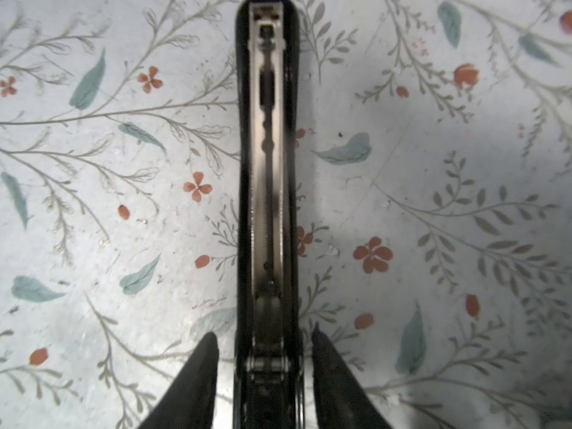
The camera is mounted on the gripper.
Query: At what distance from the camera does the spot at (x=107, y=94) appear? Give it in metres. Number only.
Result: 0.125
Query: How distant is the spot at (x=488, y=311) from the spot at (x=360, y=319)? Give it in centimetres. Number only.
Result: 5.7
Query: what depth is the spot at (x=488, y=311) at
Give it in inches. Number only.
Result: 4.7
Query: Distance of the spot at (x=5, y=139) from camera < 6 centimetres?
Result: No.
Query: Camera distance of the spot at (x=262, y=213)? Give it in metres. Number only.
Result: 0.093
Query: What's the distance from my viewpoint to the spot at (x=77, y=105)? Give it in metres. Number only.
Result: 0.124
